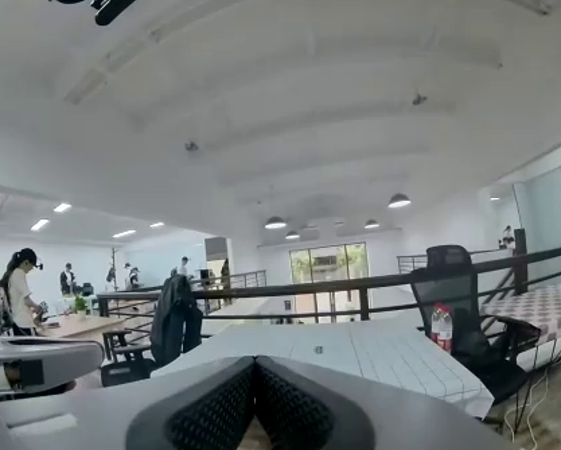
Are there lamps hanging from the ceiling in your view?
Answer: Yes, several.
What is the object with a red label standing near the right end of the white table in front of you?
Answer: It is a clear plastic bottle with a red label and a red cap.
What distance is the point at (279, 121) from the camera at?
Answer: About 3.34 metres from the camera.
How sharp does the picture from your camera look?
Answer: Somewhat soft and hazy.
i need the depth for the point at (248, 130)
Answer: Its depth is about 3.39 metres.
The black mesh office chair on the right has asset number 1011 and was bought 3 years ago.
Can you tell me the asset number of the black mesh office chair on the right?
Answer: The asset number of that chair is 1011.
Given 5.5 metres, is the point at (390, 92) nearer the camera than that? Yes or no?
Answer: Yes
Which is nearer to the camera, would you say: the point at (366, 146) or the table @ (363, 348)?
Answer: Should be the table @ (363, 348).
